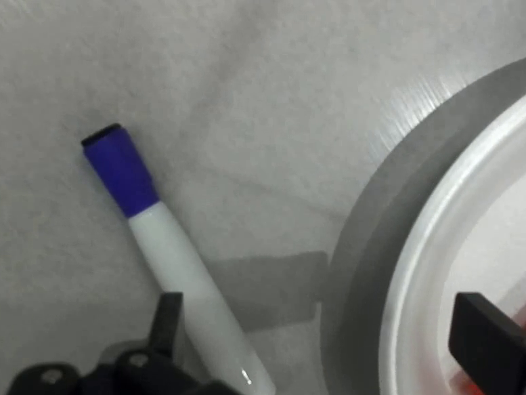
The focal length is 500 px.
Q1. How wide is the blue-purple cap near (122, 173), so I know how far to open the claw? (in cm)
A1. 1.6

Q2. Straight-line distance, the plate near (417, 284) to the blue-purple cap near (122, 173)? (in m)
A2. 0.118

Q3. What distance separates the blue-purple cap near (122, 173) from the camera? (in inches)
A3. 7.0

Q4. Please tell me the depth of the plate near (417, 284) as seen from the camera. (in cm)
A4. 18.9

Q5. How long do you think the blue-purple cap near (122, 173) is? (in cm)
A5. 3.2

